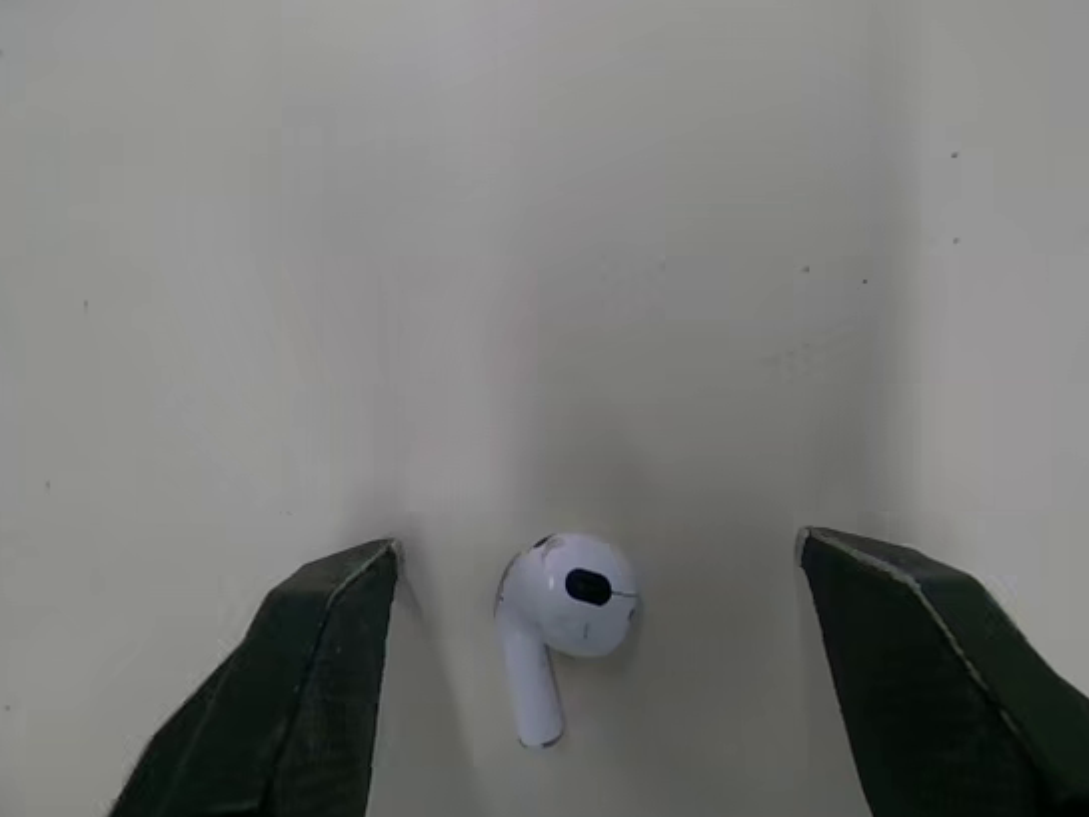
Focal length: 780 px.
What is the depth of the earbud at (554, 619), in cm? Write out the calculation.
True span ≈ 2.3 cm
Opposite edges: (510, 688), (604, 544)
Span in the image = sqrt((604 - 510)^2 + (688 - 544)^2) = 172 px
Depth = focal length * true span / span in the image = 780 * 2.3 / 172 = 10.4 cm
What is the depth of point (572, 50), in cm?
9.3
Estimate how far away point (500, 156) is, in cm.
9.5
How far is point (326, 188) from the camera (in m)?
0.096
